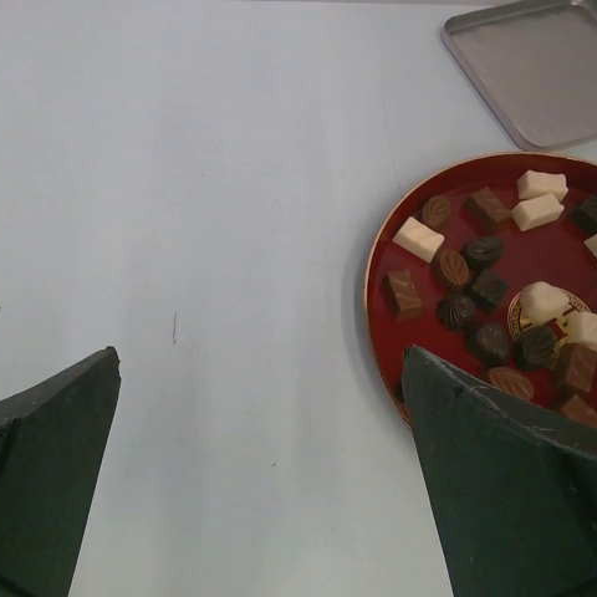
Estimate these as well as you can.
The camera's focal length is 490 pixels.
Q: Along the approach vector, what's the offset from the TCP to the chocolate located at (532, 351)?
A: 4.4 inches
Q: In this image, is the red plate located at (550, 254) less than 20 inches from the tips of the fingers? Return a boolean.
A: True
Q: So is the chocolate located at (532, 351) left of the fingers, or right of them?
A: Right
